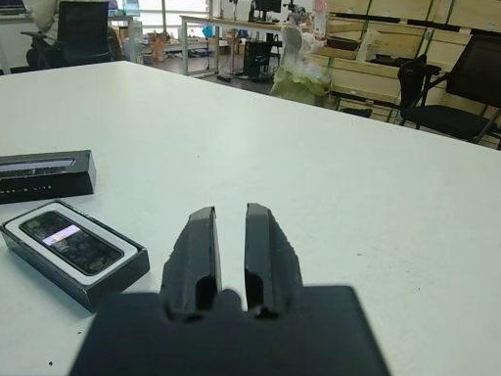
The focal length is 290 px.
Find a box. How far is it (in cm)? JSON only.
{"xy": [86, 287], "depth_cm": 17.5}
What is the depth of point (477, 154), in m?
0.478
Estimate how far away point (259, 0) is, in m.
3.285
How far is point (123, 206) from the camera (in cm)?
28.2
